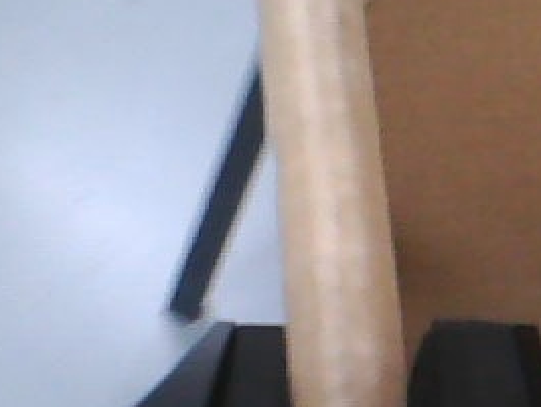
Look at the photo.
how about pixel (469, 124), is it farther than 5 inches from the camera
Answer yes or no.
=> yes
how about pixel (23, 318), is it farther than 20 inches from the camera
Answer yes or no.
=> yes
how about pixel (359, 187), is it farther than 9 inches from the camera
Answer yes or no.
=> no
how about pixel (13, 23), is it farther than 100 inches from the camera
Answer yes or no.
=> no
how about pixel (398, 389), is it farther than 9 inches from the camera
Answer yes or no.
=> no
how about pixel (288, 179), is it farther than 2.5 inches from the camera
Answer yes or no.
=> yes
